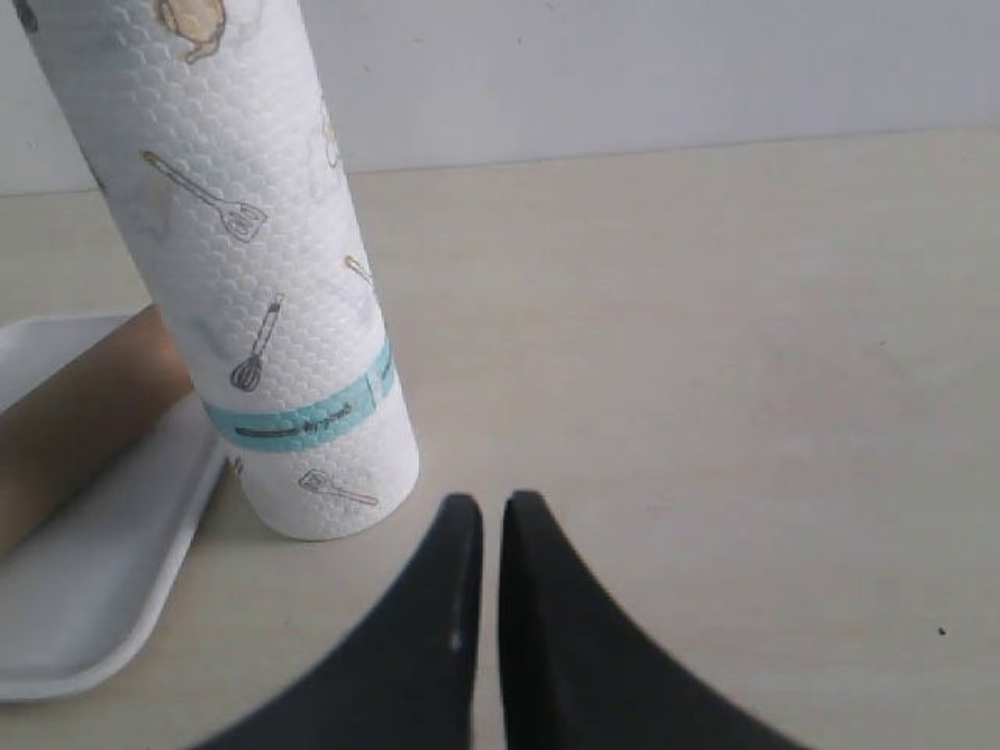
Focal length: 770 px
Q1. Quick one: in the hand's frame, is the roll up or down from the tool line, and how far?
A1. Up 4 mm

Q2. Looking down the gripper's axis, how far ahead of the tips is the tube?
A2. 238 mm

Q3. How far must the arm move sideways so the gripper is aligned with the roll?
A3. Left 76 mm

